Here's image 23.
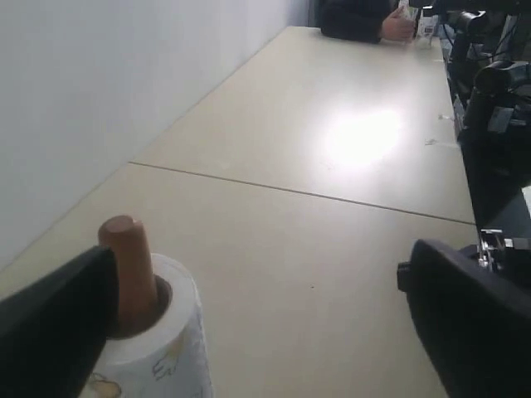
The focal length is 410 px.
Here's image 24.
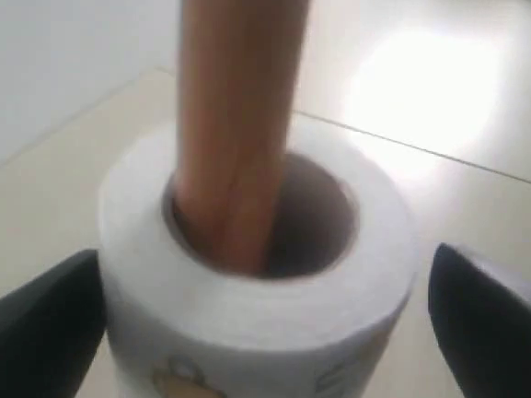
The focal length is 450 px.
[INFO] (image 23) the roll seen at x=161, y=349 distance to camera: 22 cm
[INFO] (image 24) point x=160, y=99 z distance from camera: 68 cm
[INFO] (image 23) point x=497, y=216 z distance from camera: 118 cm
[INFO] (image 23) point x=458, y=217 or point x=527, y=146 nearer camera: point x=458, y=217
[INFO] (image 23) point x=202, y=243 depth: 67 cm
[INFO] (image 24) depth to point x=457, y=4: 122 cm
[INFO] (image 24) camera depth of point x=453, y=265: 11 cm
